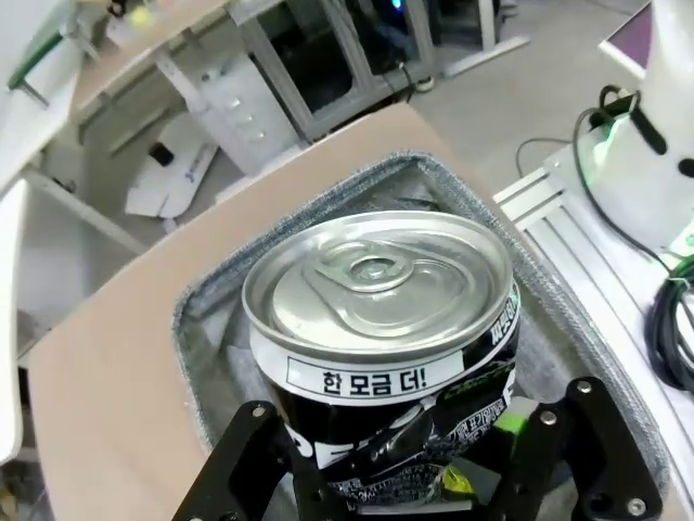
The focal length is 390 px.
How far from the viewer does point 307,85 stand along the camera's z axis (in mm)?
1369

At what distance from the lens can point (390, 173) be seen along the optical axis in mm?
274

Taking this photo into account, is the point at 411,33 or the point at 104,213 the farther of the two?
the point at 104,213

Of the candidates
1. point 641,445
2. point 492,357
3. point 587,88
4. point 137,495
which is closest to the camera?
point 492,357

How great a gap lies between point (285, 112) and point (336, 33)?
37.2 centimetres

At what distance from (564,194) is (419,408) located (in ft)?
1.462

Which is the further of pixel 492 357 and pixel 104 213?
pixel 104 213

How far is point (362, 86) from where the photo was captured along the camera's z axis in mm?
1337

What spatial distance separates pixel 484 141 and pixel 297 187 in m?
1.137

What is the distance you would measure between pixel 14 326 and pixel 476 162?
136.2cm

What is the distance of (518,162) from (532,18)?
37.36 inches

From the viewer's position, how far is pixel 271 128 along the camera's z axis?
142.4 cm

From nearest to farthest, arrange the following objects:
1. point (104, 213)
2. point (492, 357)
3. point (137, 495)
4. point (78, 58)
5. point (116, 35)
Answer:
point (492, 357), point (137, 495), point (116, 35), point (78, 58), point (104, 213)

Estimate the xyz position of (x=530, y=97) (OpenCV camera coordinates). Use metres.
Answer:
(0.715, -0.662, 1.328)

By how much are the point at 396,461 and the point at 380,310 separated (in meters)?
0.038

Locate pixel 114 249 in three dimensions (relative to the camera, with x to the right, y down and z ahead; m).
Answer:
(-1.103, -0.083, 1.633)

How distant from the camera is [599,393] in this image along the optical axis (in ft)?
0.323

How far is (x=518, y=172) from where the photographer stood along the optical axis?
122.0cm

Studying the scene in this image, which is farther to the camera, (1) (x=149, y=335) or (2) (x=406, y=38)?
(2) (x=406, y=38)

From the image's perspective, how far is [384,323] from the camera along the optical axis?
0.289 ft

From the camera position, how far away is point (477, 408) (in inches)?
3.61

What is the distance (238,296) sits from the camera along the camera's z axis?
297mm

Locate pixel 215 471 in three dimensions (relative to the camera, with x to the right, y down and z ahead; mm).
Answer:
(-36, 55, 91)
